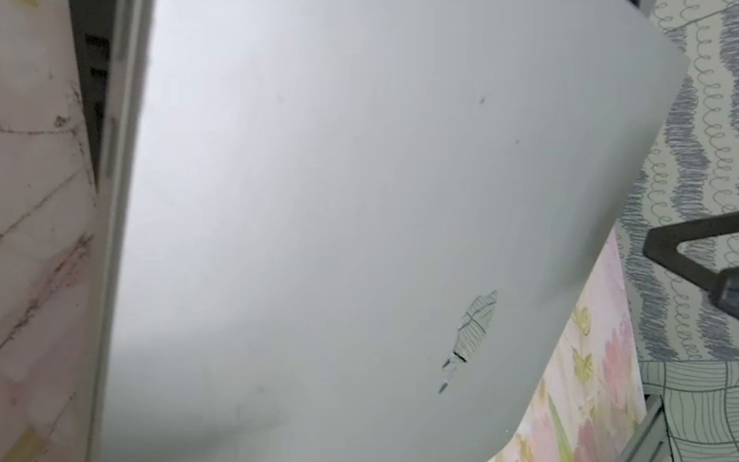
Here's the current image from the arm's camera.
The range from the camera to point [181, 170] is 7.5 centimetres.
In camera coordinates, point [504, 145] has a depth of 16.9 centimetres.
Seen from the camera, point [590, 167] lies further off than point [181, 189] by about 17.2 centimetres.
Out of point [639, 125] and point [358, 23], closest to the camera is point [358, 23].
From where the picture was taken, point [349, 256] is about 12.2 centimetres away.
